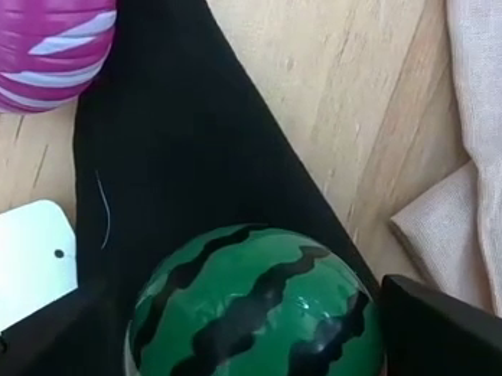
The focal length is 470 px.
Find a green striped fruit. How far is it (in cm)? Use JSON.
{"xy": [253, 349], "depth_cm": 8.7}
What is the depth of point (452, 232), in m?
0.14
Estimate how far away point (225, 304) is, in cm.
9.0
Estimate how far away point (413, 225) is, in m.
0.14
